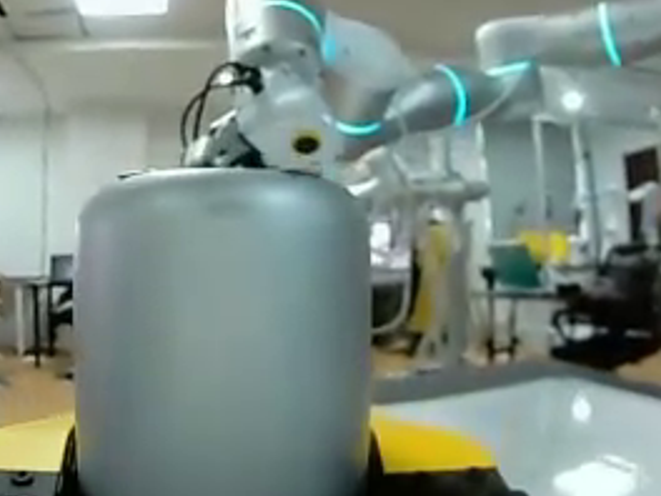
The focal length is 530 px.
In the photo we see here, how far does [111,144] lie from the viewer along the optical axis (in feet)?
14.738

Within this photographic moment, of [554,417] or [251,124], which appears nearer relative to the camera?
[251,124]

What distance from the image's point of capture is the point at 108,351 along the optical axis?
7.4 cm

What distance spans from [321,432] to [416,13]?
4036 mm

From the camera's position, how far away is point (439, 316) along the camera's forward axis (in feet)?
7.742

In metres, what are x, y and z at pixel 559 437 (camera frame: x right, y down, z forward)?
(0.231, 0.187, 0.467)

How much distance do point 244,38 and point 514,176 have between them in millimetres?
5034

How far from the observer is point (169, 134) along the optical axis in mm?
4660

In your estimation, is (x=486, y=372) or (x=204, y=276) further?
(x=486, y=372)

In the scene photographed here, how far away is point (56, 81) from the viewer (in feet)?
13.255

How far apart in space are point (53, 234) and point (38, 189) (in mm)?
446

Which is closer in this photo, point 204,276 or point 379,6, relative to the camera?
point 204,276

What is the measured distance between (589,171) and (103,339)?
18.495 feet

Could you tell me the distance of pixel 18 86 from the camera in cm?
397.2

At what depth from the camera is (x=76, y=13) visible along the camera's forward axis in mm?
3090

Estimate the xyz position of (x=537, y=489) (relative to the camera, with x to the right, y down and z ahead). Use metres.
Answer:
(0.166, 0.188, 0.362)

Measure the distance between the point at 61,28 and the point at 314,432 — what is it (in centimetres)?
406.8

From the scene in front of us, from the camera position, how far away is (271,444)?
0.074 metres

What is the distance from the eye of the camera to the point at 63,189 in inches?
171.00

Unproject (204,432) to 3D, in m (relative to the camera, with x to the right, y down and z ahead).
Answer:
(-0.017, 0.027, 0.072)

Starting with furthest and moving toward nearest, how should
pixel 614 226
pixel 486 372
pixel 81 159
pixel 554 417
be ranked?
pixel 614 226
pixel 81 159
pixel 486 372
pixel 554 417

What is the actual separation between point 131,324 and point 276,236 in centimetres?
2.5

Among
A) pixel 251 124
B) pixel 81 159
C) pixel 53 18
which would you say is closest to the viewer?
pixel 251 124
